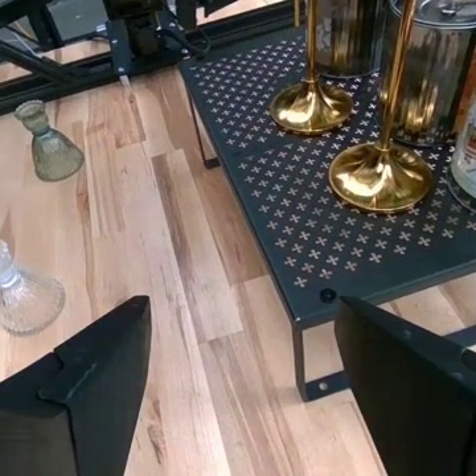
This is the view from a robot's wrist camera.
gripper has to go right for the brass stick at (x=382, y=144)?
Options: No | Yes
Yes
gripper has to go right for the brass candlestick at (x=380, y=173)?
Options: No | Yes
Yes
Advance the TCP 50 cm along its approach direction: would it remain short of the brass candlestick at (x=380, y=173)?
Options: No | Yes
No
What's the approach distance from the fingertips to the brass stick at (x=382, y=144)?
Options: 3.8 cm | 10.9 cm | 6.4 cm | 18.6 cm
18.6 cm
